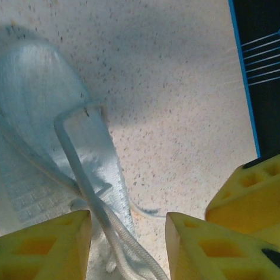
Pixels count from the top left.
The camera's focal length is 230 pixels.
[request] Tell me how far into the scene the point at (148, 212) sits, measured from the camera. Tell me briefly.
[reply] The point at (148, 212) is at a depth of 23.0 centimetres.
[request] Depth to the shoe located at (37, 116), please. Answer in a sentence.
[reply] From the lens, the shoe located at (37, 116) is about 11.7 centimetres away.
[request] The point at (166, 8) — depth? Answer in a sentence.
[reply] The camera is separated from the point at (166, 8) by 31.3 centimetres.
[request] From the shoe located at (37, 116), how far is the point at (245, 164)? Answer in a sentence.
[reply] In the real scene, the shoe located at (37, 116) and the point at (245, 164) are separated by 11.5 centimetres, point to point.
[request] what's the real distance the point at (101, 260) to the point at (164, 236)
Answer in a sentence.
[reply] From the point at (101, 260) to the point at (164, 236) it is 14.5 centimetres.
